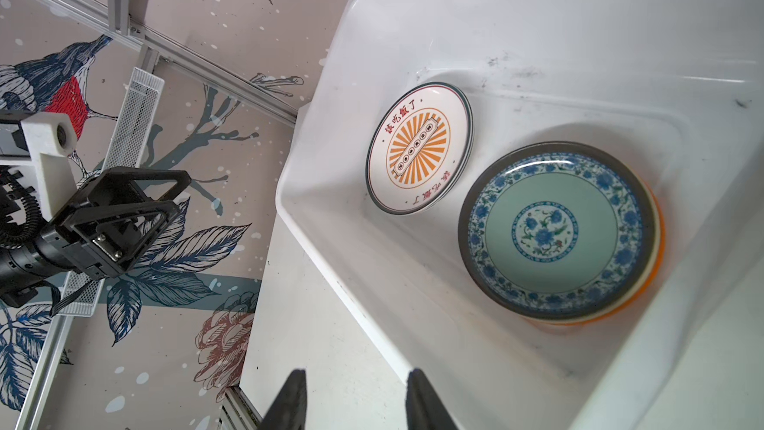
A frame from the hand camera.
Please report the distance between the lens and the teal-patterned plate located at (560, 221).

Its depth is about 26.4 centimeters.

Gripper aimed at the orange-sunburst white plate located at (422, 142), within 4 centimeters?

No.

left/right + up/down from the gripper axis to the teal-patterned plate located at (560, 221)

To center the teal-patterned plate located at (560, 221) on the tool axis, the gripper moves 18.8 centimeters right and 3.5 centimeters down.

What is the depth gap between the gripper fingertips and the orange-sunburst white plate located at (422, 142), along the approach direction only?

Looks like 34.7 centimeters.

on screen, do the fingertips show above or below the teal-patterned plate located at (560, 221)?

In the photo, the fingertips are below the teal-patterned plate located at (560, 221).

